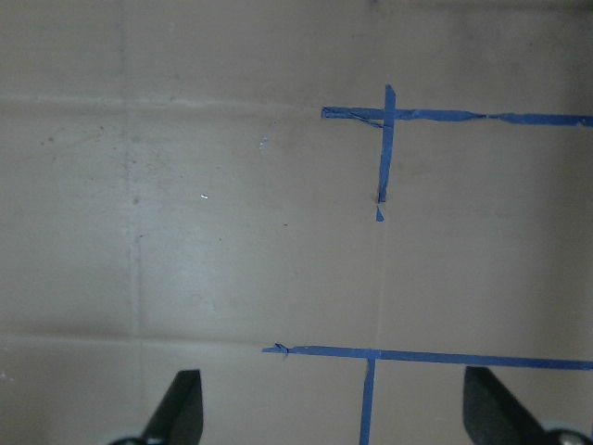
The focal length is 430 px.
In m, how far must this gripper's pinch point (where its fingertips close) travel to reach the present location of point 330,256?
0.275

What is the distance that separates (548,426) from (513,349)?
0.096m

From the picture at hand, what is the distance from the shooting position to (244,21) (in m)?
0.399

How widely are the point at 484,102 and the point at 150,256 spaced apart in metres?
0.358

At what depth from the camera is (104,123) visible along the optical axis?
421 mm

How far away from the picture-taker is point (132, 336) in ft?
1.499

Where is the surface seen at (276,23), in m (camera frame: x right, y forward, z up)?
(-0.020, 0.398, 0.184)

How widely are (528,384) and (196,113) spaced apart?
1.423ft

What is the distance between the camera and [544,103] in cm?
40.0

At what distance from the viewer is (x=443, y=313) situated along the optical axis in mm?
437

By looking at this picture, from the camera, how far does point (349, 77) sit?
404 mm

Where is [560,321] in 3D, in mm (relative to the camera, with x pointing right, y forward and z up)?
(264, 433, -99)

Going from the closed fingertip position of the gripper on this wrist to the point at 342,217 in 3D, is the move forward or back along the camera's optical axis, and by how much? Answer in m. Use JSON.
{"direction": "forward", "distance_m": 0.266}

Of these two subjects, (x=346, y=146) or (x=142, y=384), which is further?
(x=142, y=384)

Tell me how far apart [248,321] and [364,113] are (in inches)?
9.40

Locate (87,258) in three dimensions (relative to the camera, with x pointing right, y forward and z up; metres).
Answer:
(-0.218, 0.445, -0.037)

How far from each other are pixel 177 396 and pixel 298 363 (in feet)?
1.126

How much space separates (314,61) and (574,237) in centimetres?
30.3

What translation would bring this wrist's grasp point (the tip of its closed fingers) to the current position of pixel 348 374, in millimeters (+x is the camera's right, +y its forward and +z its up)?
(41, 292, -101)

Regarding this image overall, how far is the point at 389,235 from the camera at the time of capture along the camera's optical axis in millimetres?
427

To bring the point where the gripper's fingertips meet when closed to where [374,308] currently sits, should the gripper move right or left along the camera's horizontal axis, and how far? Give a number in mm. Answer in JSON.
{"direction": "right", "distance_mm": 66}

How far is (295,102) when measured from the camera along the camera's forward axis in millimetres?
409

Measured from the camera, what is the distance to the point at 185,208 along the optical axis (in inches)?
16.98

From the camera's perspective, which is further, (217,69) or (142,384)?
(142,384)

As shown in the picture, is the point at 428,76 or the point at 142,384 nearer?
the point at 428,76
